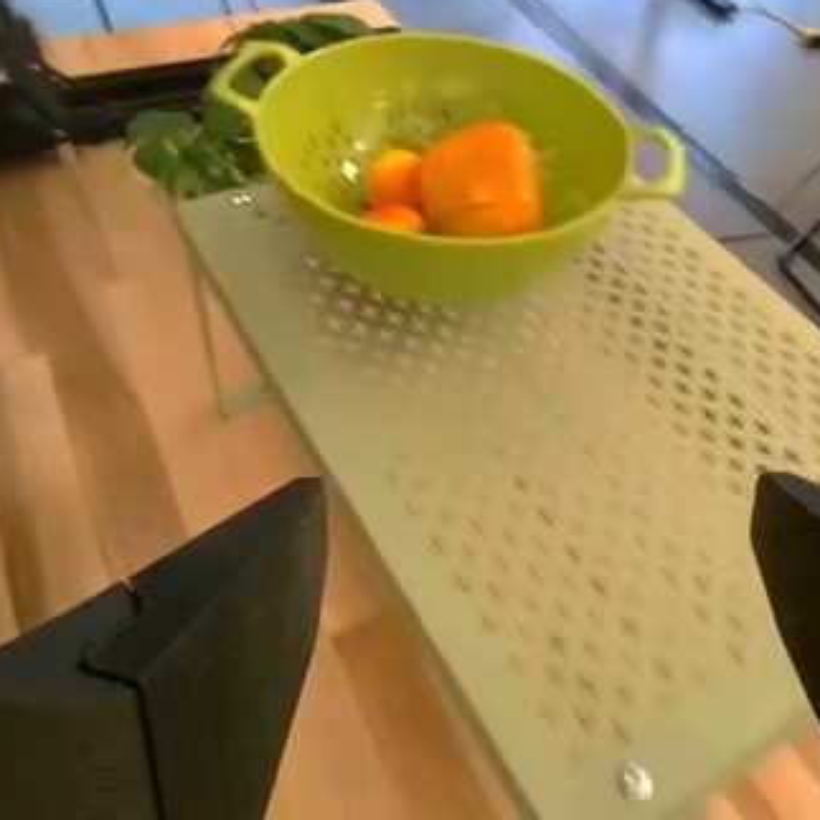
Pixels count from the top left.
To get my fingers lined up with the green bowl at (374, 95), which way and how far do I move sideways, in centimetres? Tell me briefly.
Best guess: 5.9 cm left.
What distance along the pointing axis separates the jaws from the green bowl, in centimetres? Tell me briefly.
About 29.8 cm.
you need to point at the green bowl - up or down in your camera picture? Tell me briefly.
Up, toward the green bowl.
